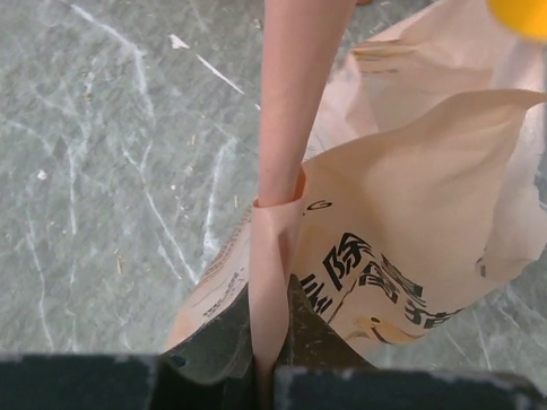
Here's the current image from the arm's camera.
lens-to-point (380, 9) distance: 375mm
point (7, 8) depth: 474mm
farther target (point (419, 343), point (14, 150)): point (14, 150)
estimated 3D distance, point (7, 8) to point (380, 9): 377mm
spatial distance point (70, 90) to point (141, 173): 117mm
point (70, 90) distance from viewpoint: 436mm
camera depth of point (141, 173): 401mm
